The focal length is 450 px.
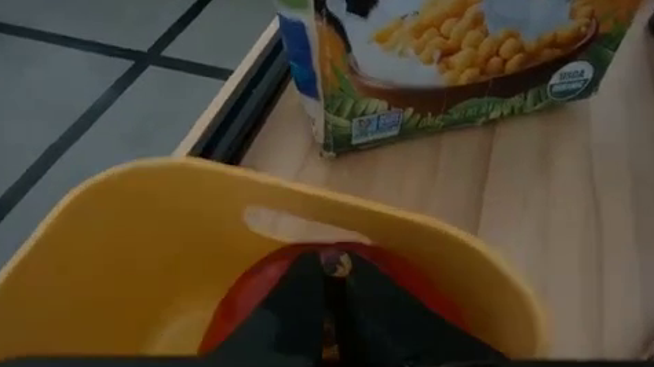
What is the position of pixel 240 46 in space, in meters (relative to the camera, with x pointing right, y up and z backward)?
(-0.359, 0.565, -1.824)

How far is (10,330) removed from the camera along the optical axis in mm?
117

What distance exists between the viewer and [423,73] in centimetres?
22.6

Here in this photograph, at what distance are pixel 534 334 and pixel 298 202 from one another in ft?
0.237

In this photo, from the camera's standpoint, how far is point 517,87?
0.255 meters

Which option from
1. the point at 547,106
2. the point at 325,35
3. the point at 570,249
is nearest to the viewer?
the point at 325,35

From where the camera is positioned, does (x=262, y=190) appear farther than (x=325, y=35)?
No

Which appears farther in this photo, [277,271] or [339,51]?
[339,51]

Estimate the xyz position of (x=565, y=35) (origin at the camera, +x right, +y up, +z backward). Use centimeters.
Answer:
(12.1, 7.6, -23.7)

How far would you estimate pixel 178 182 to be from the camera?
14.5 centimetres

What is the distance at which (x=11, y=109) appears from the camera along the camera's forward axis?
157.6cm

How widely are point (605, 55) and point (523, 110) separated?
48 millimetres

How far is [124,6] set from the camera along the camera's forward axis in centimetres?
206.9

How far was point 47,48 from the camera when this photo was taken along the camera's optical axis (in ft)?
6.015

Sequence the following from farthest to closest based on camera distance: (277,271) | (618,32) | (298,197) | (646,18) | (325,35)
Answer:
(646,18)
(618,32)
(325,35)
(298,197)
(277,271)

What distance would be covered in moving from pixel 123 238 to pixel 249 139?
124 millimetres

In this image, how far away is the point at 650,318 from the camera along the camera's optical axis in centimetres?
19.6

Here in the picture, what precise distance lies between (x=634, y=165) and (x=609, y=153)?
0.044ft

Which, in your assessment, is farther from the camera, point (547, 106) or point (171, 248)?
point (547, 106)

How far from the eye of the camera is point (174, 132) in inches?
58.58

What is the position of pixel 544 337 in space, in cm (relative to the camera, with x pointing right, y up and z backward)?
(5.3, -3.8, -11.1)

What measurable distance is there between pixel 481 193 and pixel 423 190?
3.0 centimetres

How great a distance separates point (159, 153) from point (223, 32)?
2.412 ft
